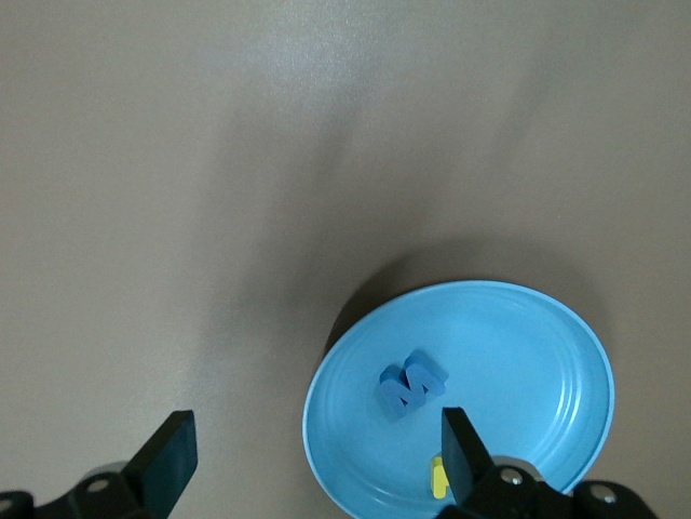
- which is nearer, pixel column 311, row 74 or pixel column 397, row 306
- Pixel column 311, row 74.
- the camera and the blue plate seen at column 518, row 346 less than 5 inches apart?
- No.
- In this image, which is closer: pixel column 629, row 407 or pixel column 612, row 20?
- Pixel column 612, row 20.
- Estimate how far pixel column 183, row 391 lies from the blue plate seen at column 518, row 346 in the physical scene. No need to be exact.
- 9 inches.
- is pixel column 183, row 391 further away than 20 inches from cam
- No.
